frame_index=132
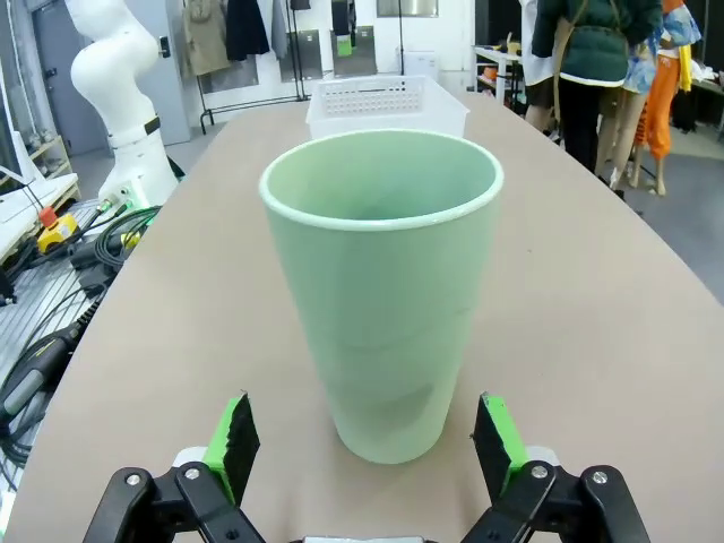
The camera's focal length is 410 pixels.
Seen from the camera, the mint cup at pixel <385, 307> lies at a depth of 0.13 metres.
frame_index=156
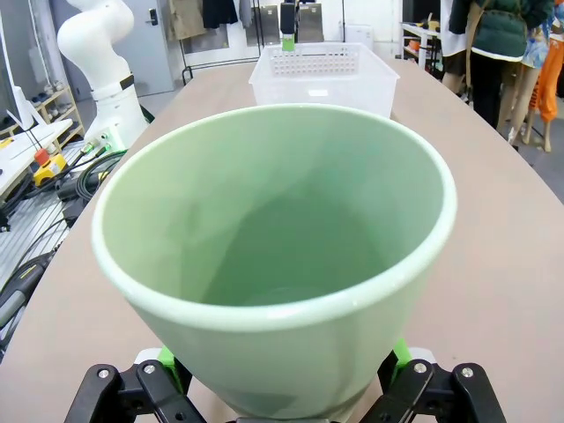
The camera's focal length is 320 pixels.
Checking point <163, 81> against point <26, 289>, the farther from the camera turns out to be point <163, 81>.
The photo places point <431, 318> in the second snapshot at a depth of 0.21 metres.
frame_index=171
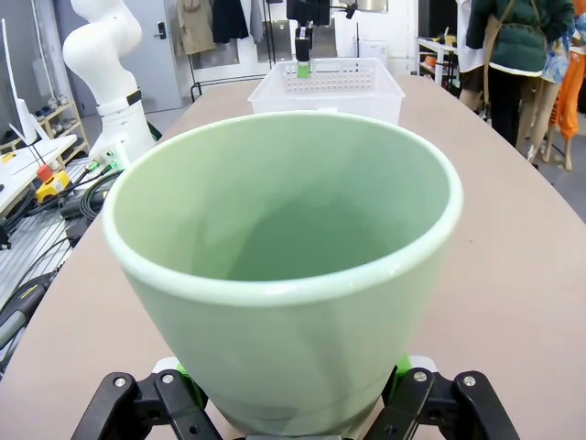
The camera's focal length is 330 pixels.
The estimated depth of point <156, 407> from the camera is 0.09 metres.
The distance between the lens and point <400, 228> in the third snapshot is 0.11 metres.
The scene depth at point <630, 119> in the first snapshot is 1.70 metres.
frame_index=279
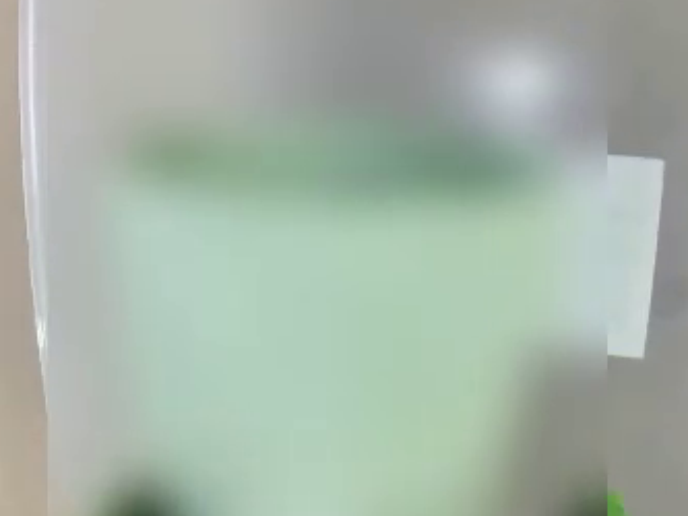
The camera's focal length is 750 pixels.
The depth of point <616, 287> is 0.18 metres.
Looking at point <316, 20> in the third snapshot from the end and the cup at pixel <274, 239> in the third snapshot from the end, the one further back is point <316, 20> in the third snapshot from the end.
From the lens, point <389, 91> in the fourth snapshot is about 0.20 metres away.
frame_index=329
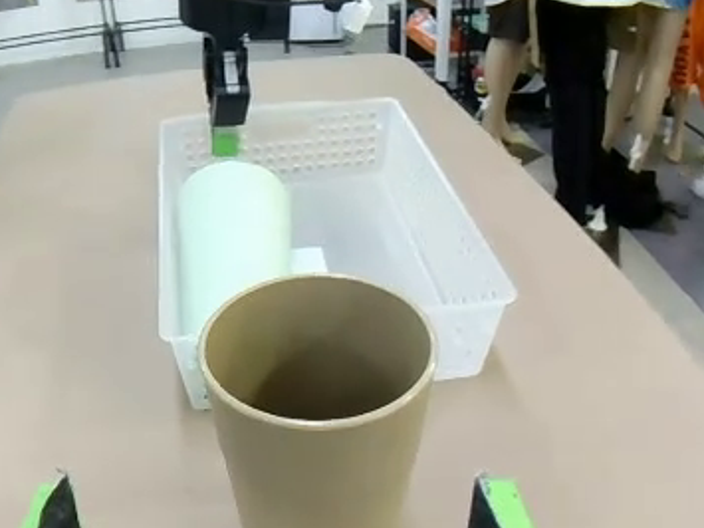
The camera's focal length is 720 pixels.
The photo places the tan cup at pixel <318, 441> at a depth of 0.22 metres.
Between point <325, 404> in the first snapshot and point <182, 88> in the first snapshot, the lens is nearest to point <325, 404> in the first snapshot.
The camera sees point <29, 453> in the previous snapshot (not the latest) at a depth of 0.25 metres.
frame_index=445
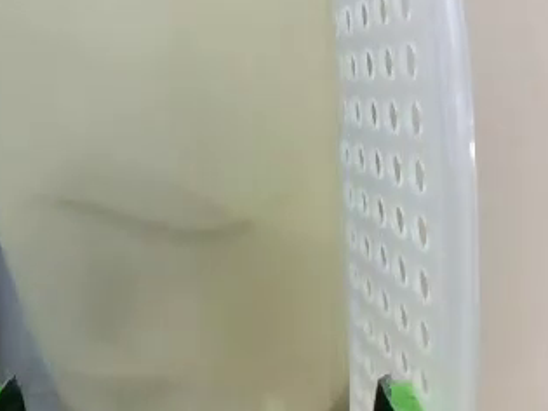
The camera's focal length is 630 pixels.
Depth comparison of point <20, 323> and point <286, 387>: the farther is point <20, 323>.
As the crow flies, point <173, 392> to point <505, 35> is 0.16 metres.
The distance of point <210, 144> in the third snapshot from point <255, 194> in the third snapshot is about 0.03 metres.
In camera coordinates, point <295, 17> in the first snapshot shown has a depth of 3.20 metres.
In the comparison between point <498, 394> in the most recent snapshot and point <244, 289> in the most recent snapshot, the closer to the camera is point <244, 289> in the most recent snapshot.
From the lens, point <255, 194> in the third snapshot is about 0.13 metres away.
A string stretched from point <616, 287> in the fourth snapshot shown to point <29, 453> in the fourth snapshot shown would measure 0.20 metres.
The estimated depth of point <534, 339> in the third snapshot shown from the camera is 0.20 metres.
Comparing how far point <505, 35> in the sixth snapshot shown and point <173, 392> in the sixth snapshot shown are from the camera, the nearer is point <173, 392> in the sixth snapshot shown.
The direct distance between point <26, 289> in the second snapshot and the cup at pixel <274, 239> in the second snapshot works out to 0.48 metres.
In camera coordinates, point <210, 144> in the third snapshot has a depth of 0.11 metres.
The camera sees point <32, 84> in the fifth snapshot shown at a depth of 3.52 metres.
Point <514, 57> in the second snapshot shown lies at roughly 1.20 metres from the camera.
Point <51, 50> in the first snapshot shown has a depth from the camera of 2.91 metres.
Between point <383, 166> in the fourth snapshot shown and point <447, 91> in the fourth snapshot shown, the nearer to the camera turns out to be point <383, 166> in the fourth snapshot shown.
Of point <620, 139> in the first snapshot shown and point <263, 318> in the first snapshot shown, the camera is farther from point <620, 139> in the first snapshot shown.
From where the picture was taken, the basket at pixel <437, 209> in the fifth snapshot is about 0.55 metres away.
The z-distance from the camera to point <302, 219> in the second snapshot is 0.14 metres.
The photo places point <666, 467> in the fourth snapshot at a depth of 0.19 metres.
